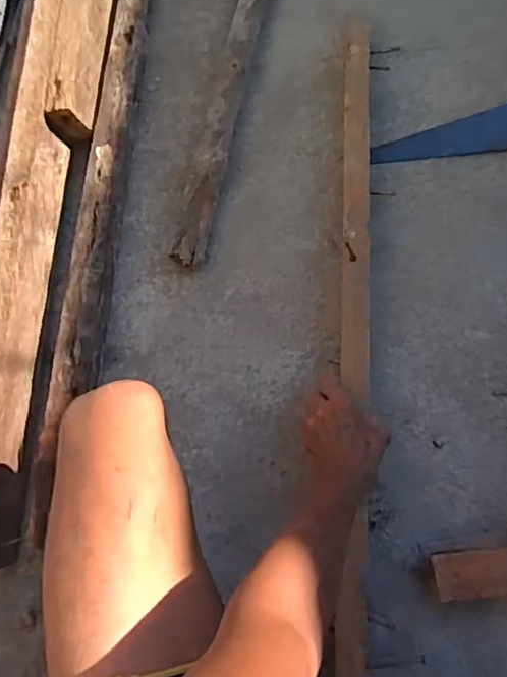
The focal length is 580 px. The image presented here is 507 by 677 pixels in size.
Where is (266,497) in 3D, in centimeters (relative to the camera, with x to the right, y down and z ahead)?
(1.7, 19.4, 72.2)

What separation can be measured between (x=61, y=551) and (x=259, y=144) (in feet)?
1.981

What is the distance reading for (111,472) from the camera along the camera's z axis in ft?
1.624

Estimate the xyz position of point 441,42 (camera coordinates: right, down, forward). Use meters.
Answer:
(0.304, -0.479, 0.903)

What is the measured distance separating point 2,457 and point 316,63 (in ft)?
2.316

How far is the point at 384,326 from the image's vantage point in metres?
0.749

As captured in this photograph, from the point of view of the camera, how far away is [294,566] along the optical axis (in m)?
0.414

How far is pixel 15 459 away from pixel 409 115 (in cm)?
71.2

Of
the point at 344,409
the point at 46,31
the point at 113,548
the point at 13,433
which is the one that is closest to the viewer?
the point at 113,548

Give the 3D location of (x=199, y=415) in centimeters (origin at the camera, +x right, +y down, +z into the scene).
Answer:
(-6.8, 9.7, 74.6)

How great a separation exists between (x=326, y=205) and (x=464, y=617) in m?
0.546

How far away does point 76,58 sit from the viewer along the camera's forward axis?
788 mm

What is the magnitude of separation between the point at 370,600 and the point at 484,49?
82.0 cm

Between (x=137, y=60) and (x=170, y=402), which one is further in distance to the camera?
(x=137, y=60)

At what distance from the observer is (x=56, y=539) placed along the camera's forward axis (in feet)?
1.618

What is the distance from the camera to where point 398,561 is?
0.690 metres

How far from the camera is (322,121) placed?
84.7cm

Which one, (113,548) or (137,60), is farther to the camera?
(137,60)

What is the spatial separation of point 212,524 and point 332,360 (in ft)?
0.827

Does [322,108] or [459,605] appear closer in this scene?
[459,605]

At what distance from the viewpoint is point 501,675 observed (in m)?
0.659

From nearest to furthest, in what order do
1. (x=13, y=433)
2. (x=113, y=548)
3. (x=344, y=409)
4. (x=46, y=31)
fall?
1. (x=113, y=548)
2. (x=344, y=409)
3. (x=13, y=433)
4. (x=46, y=31)

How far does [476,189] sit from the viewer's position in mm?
814
